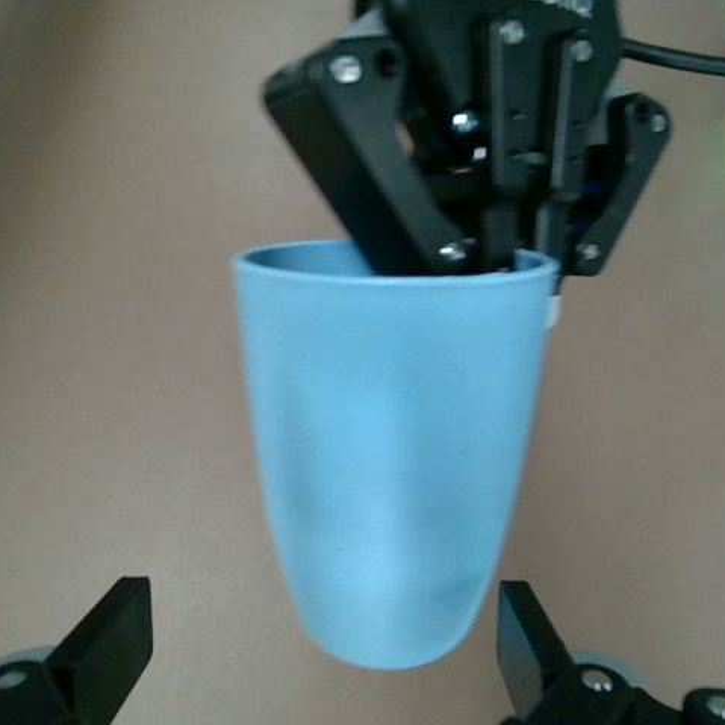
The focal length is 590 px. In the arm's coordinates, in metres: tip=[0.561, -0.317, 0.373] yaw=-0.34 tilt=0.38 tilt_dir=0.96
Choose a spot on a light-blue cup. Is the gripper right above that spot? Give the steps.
Light-blue cup: at (394, 383)
Where the gripper would land: (325, 588)
Error right in the picture ≈ 0.015 m
Error up in the picture ≈ 0.051 m
Picture right, in the arm's axes = (cos(yaw), sin(yaw)) = (cos(-0.34), sin(-0.34)) = (0.943, -0.333)
Picture up, in the arm's axes = (-sin(yaw), cos(yaw)) = (0.333, 0.943)
Move = error right × picture right + error up × picture up = 0.015 × (0.943, -0.333) + 0.051 × (0.333, 0.943) = (0.031, 0.043) m
Target = tip + move = (0.561, -0.317) + (0.031, 0.043) = (0.592, -0.274) m
Length of the move = √(0.031² + 0.043²) = 0.053 m
Lined up (within 0.02 m)? 0.053 ≥ 0.02, so no
